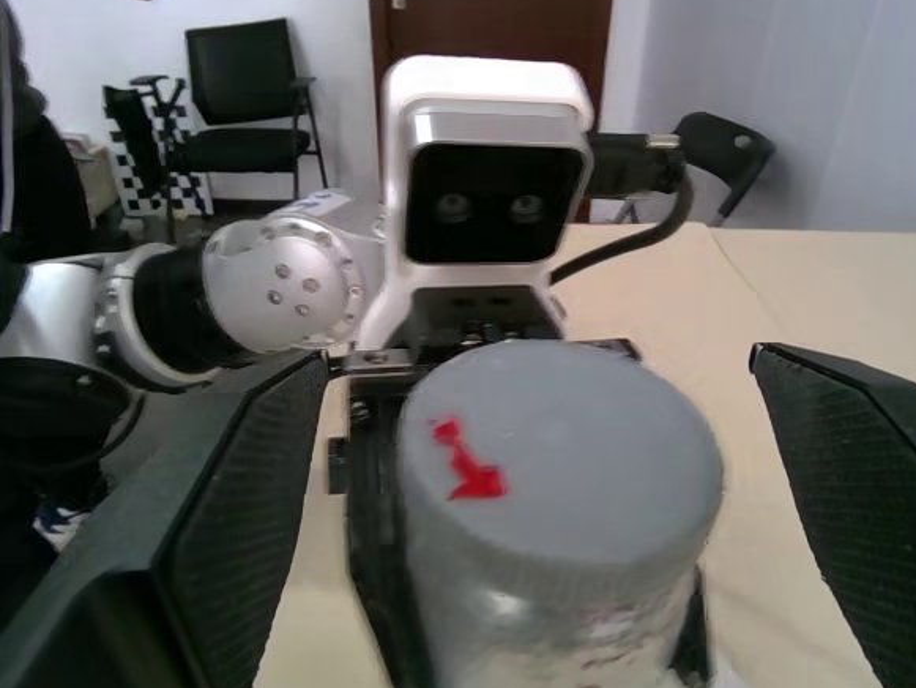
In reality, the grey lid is 4.2 cm wide.
